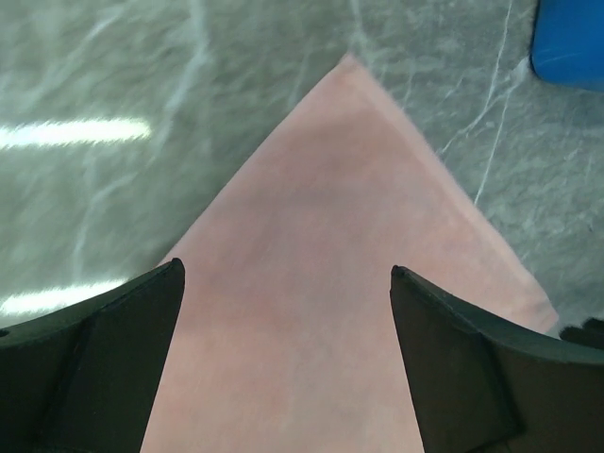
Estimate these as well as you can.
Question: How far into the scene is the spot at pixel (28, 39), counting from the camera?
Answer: About 8.0 in.

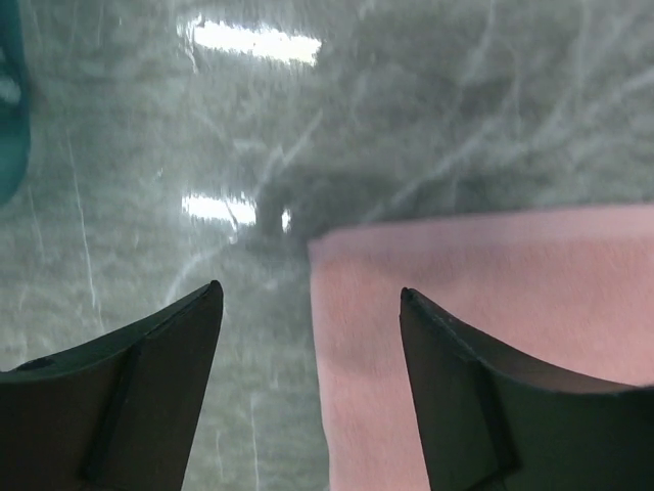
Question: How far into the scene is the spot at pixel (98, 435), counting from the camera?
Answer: About 2.9 in.

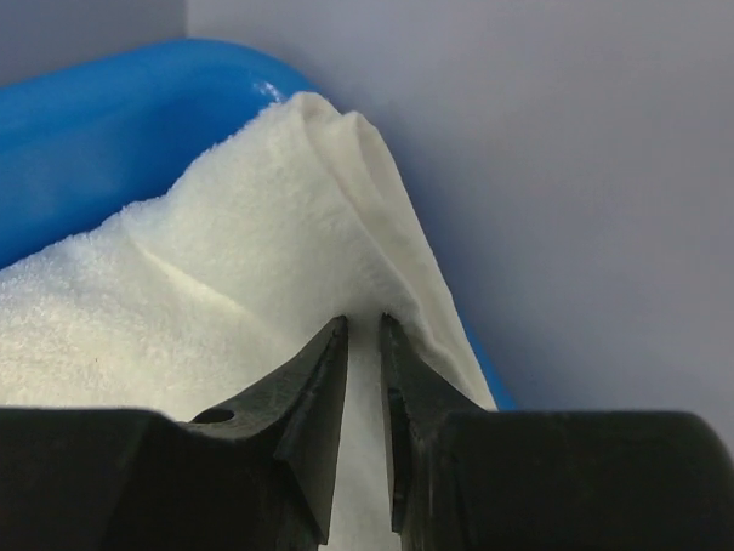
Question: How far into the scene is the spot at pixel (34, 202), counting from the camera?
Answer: About 6.0 in.

